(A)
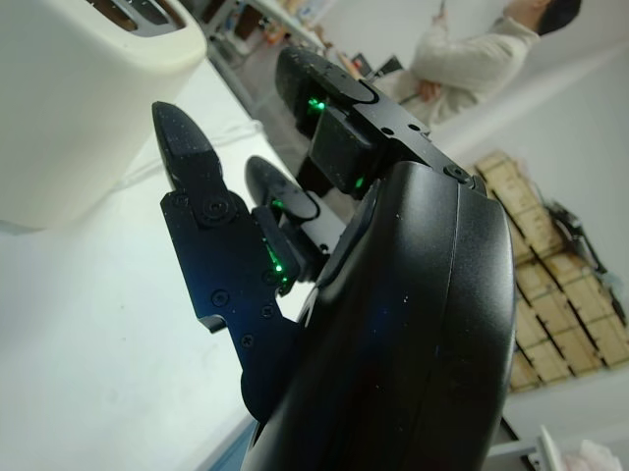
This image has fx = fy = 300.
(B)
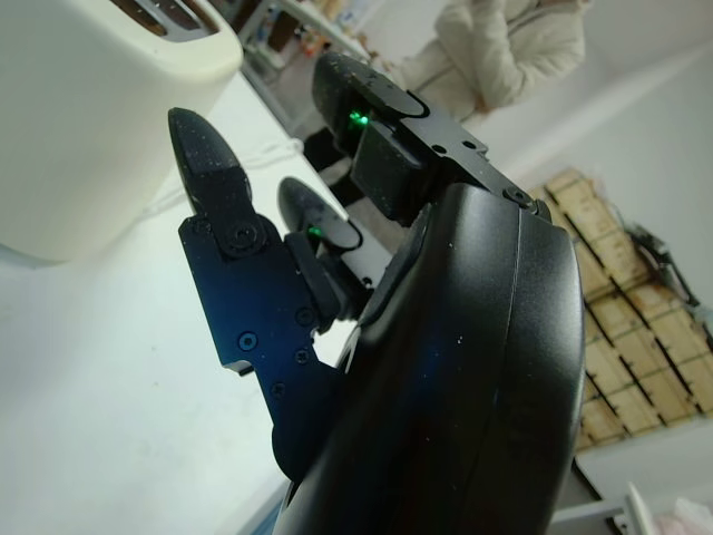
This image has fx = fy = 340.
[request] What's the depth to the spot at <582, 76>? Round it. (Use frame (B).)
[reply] 10 ft
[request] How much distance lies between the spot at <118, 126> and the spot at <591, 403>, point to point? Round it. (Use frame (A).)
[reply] 14 ft
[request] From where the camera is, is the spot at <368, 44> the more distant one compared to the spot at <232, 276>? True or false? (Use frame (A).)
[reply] True
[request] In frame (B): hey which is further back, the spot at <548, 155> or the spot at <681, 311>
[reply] The spot at <548, 155>
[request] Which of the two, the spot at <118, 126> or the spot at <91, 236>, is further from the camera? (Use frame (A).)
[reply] The spot at <91, 236>
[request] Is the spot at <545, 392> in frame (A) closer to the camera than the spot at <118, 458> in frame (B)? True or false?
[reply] False
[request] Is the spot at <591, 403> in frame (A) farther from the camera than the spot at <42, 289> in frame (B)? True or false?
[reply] True
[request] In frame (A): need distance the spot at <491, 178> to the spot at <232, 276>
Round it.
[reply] 12 ft
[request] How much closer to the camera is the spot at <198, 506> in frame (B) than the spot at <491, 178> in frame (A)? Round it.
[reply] 9 ft
